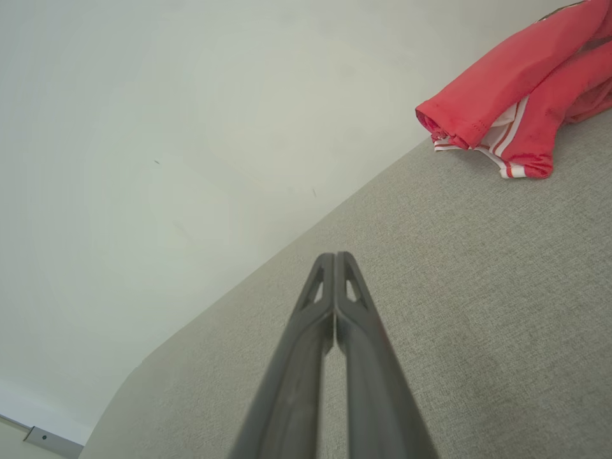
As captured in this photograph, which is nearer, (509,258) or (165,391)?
(509,258)

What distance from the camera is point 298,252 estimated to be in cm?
44.4

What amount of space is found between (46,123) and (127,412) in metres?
0.54

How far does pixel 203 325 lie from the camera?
1.647 ft

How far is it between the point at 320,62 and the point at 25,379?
1.19 m

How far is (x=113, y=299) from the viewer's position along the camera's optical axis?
80.9cm

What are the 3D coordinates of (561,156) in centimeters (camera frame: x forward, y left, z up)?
(21.5, -19.2, 5.6)

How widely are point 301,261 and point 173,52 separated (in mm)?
428

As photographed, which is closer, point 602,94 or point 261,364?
point 602,94

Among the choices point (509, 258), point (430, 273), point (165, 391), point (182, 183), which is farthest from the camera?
point (182, 183)

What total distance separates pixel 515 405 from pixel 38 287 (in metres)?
1.00

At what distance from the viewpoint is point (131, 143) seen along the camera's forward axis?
2.109 feet

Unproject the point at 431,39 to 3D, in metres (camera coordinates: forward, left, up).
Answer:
(0.525, -0.213, 0.323)

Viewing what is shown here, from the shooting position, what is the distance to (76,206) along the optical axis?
0.71 meters

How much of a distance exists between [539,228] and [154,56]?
0.63 meters

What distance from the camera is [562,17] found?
21.8cm

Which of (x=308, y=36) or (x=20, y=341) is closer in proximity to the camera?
(x=308, y=36)

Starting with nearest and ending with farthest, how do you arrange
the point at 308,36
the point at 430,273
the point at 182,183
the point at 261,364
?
the point at 430,273
the point at 261,364
the point at 308,36
the point at 182,183

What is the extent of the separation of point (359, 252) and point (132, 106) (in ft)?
1.73

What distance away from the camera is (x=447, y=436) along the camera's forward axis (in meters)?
0.14

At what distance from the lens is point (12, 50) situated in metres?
0.58

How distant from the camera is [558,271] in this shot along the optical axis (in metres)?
0.16

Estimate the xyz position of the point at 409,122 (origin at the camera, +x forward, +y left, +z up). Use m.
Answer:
(0.582, -0.195, 0.202)
